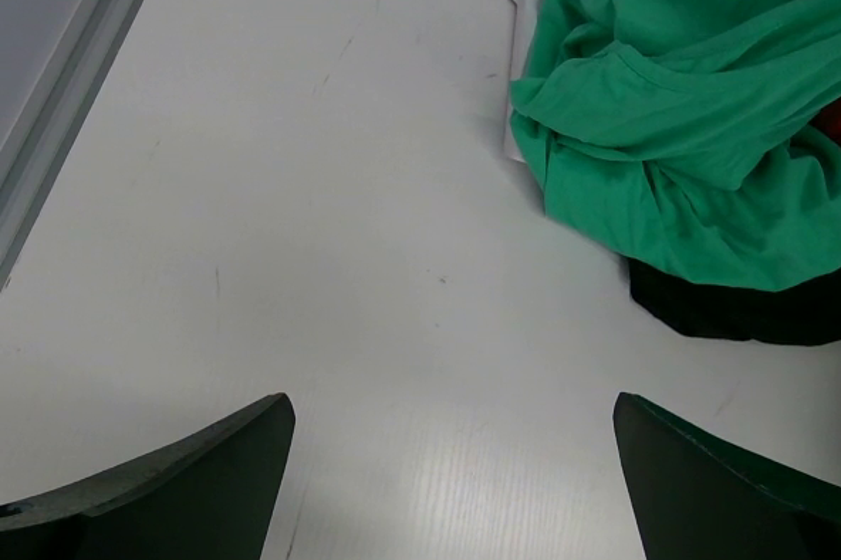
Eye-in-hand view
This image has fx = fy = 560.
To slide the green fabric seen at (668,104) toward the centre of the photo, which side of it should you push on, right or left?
right
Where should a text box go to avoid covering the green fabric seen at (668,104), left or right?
left
